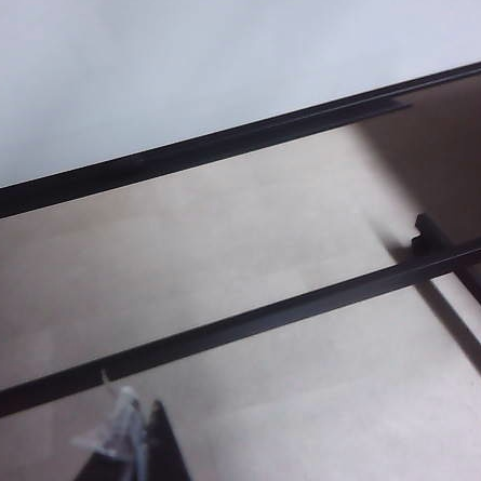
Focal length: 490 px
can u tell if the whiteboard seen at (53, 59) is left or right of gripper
left
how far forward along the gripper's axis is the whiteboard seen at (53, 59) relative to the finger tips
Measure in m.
0.348
